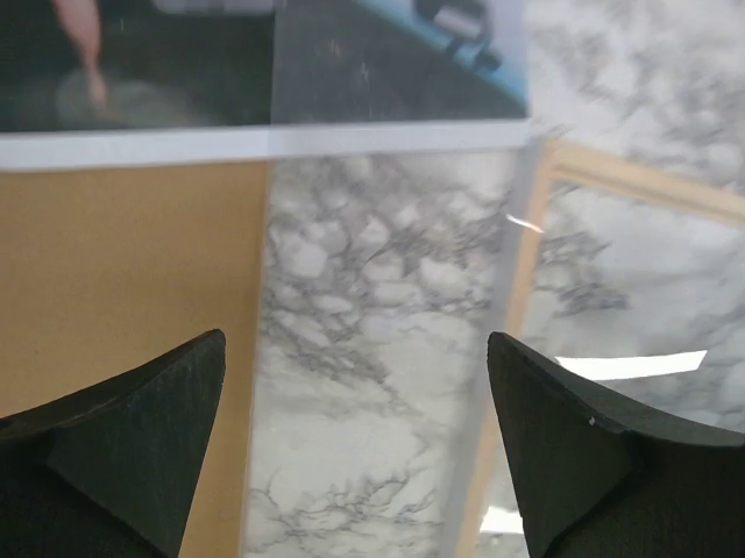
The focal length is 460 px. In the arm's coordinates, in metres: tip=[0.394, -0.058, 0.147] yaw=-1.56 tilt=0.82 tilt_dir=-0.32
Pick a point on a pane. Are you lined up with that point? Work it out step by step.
Pane: at (637, 278)
Spot straight below the gripper: (292, 292)
Error right in the image ≈ 0.269 m
Error up in the image ≈ 0.000 m
Image right, in the arm's axes = (cos(yaw), sin(yaw)) = (cos(-1.56), sin(-1.56)) = (0.011, -1.000)
Image up, in the arm's axes = (-sin(yaw), cos(yaw)) = (1.000, 0.011)
Move = error right × image right + error up × image up = 0.269 × (0.011, -1.000) + 0.000 × (1.000, 0.011) = (0.003, -0.269) m
Goal = tip + move = (0.394, -0.058) + (0.003, -0.269) = (0.397, -0.327) m
Distance to move = √(0.003² + (-0.269)²) = 0.269 m
Lined up (within 0.02 m)? 0.269 ≥ 0.02, so no
